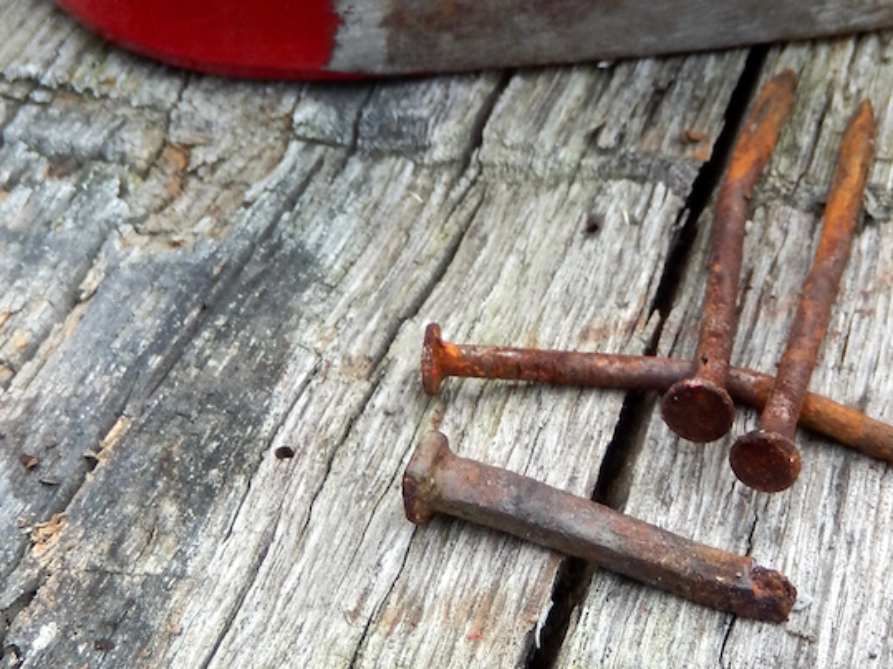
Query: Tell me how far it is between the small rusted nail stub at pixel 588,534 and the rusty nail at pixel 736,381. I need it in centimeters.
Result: 2.9 centimeters
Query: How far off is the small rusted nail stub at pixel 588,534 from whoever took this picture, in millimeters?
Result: 330 millimeters
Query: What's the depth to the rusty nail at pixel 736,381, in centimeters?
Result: 34.6 centimeters
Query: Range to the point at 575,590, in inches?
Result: 13.1 inches
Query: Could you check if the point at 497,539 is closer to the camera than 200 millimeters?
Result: no
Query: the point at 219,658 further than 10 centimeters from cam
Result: yes
